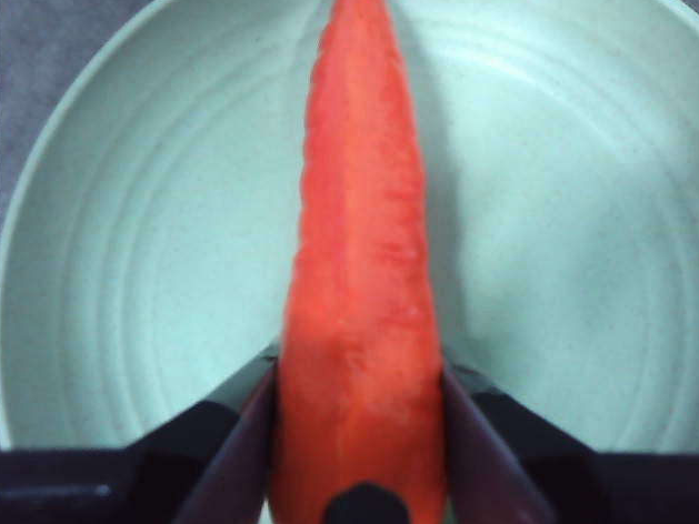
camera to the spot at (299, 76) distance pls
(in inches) 6 inches.
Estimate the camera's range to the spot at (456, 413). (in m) 0.11 metres.
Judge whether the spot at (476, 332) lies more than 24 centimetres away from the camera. No.
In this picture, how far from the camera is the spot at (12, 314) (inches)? 5 inches.
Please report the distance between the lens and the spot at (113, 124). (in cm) 14 centimetres.
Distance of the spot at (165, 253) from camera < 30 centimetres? Yes.
